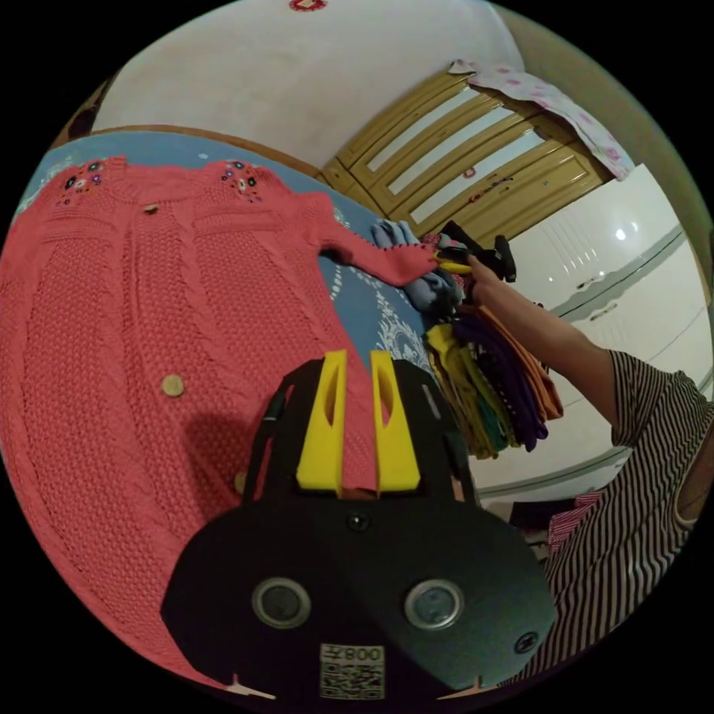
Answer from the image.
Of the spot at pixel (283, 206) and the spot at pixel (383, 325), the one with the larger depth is the spot at pixel (383, 325).
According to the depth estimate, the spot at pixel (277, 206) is 41.5 centimetres from the camera.
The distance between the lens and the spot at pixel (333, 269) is 54.6 centimetres.
